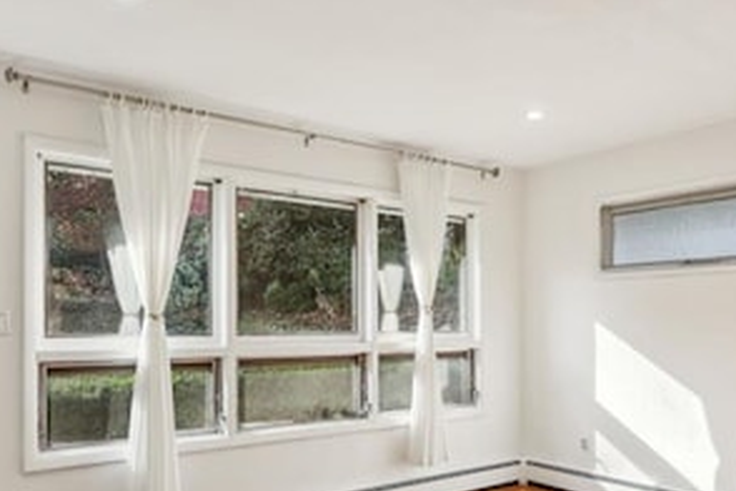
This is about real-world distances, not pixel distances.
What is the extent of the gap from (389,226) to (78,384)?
7.50ft

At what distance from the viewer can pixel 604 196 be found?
4.90 meters

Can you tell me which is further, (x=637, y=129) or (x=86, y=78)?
(x=637, y=129)

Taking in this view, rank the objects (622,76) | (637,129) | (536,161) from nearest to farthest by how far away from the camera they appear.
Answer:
(622,76) < (637,129) < (536,161)

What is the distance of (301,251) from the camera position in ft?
14.8

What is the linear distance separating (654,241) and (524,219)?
4.01 ft

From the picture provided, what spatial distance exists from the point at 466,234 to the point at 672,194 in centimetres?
159

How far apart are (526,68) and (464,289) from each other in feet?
7.46

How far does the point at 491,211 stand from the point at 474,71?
2060mm

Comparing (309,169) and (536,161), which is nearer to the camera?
(309,169)

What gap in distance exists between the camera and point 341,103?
159 inches

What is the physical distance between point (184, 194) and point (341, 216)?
1.20 metres

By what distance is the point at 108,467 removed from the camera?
3634 mm

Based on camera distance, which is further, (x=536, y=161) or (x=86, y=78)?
(x=536, y=161)

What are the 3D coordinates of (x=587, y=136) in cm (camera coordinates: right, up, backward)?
(153, 73, -462)

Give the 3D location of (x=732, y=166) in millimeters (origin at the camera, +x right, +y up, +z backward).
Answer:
(2305, 486, -4113)

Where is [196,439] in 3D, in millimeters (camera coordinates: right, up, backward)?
(-969, -1136, -3906)

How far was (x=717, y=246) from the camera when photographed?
13.8 ft

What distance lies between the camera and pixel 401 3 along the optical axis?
282 cm

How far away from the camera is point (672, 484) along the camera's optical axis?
13.8 feet

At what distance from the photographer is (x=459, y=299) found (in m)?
5.34

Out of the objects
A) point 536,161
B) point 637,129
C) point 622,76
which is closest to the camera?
point 622,76

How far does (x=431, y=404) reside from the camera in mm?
4656
